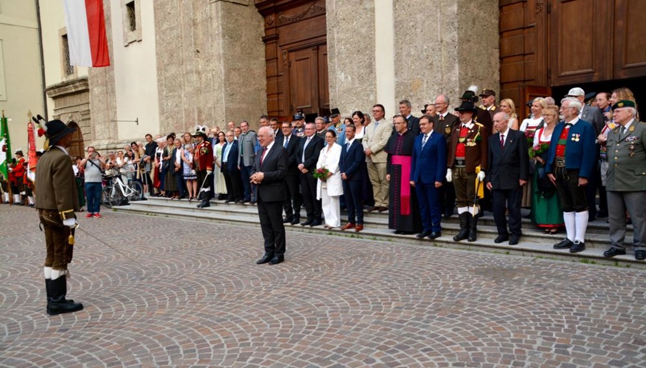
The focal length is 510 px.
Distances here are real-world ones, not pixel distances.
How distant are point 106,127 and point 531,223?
17379 millimetres

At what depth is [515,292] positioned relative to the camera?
203 inches

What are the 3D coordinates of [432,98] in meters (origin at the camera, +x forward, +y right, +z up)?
(10.31, 2.21, 1.73)

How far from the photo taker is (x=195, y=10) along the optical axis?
15977 millimetres

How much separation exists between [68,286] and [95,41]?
48.3 ft

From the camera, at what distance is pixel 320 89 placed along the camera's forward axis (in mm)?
14219

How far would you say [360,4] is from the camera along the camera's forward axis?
1159cm

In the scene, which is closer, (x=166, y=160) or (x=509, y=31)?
(x=509, y=31)

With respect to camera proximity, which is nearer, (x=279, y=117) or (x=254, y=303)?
(x=254, y=303)

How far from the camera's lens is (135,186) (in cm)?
1579

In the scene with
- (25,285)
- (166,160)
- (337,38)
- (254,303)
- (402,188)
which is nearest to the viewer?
(254,303)

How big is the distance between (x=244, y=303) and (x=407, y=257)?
2.66m

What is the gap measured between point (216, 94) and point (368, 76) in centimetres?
584

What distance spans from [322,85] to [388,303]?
999 centimetres

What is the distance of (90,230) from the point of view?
1117 centimetres

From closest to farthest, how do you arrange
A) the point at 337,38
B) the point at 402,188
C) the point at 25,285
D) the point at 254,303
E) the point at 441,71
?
the point at 254,303, the point at 25,285, the point at 402,188, the point at 441,71, the point at 337,38

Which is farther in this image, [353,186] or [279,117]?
[279,117]

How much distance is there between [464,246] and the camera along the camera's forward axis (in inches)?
295

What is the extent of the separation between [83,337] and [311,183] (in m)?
5.67

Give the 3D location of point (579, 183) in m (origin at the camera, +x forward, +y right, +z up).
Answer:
(6.47, 3.24, 0.01)

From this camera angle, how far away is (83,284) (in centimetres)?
637

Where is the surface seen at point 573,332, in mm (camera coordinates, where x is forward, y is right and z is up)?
(4070, 1995, -1181)

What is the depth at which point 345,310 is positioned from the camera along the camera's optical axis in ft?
15.9
